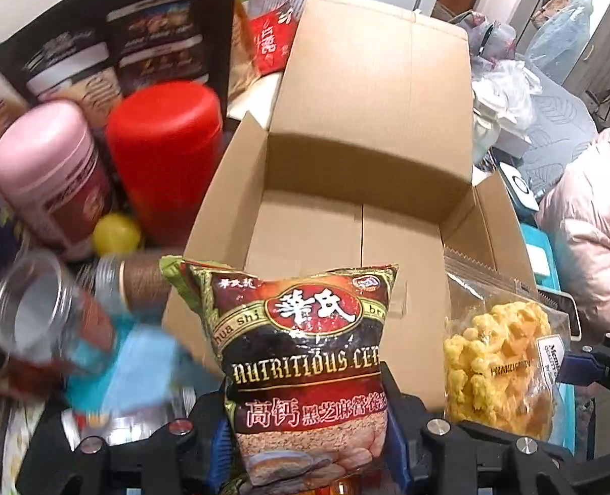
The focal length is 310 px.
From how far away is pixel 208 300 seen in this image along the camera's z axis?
83 mm

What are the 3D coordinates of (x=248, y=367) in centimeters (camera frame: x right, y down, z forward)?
(-1.5, 3.0, 7.3)

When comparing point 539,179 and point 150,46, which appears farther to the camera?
point 539,179

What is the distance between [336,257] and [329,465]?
0.855 feet

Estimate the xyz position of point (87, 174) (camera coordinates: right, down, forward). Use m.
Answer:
(-0.202, -0.075, 0.234)

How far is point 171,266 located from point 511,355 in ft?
0.44

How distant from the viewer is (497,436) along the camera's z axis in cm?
6.7

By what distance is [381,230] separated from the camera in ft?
1.16

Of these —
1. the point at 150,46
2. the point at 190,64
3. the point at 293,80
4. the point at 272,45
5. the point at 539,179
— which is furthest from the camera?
the point at 539,179

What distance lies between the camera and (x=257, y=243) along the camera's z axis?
32.0 cm

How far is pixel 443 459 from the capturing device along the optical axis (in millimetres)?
56

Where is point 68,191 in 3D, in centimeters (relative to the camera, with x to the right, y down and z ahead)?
(-21.1, -5.8, 21.7)

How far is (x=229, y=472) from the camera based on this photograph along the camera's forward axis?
6.9 cm

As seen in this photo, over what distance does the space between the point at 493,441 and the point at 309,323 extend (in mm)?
68

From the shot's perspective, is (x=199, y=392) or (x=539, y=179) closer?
(x=199, y=392)

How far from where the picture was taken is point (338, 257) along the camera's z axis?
0.32 meters

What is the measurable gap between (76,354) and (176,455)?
0.654 feet

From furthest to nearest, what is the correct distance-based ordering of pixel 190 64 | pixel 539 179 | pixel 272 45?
1. pixel 539 179
2. pixel 272 45
3. pixel 190 64

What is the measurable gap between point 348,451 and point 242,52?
1.260 feet

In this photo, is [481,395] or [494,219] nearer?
[481,395]

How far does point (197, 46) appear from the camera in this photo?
0.24 meters

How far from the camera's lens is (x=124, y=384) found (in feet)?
0.73

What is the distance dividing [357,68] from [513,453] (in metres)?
0.36
